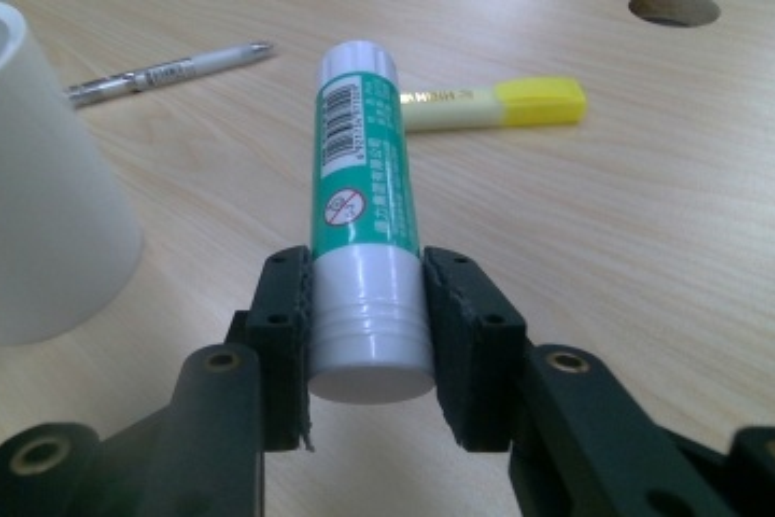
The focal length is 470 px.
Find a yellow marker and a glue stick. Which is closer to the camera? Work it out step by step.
Yellow marker: at (504, 104), depth: about 22.9 cm
Glue stick: at (362, 216), depth: about 9.9 cm
Compare the depths: 9.9 < 22.9
Answer: glue stick
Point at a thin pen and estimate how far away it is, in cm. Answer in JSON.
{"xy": [171, 72], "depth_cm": 28.8}
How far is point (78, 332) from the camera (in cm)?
18.6
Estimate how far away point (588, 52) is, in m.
0.273
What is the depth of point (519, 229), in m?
0.197
